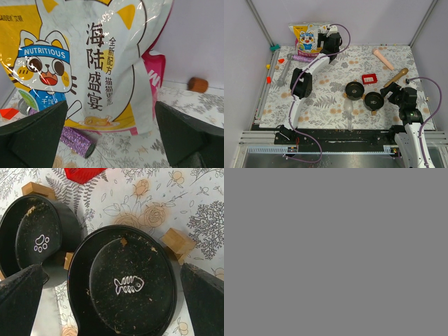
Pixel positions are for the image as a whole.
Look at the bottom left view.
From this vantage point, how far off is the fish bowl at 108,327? ~28.0 centimeters.
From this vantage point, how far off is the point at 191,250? ~25.6 centimeters.
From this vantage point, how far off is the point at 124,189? ~30.9 centimeters.
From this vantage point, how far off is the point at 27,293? ~12.6 centimeters.
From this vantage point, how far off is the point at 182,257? ~24.0 centimeters.
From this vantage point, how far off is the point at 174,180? ~27.5 centimeters.
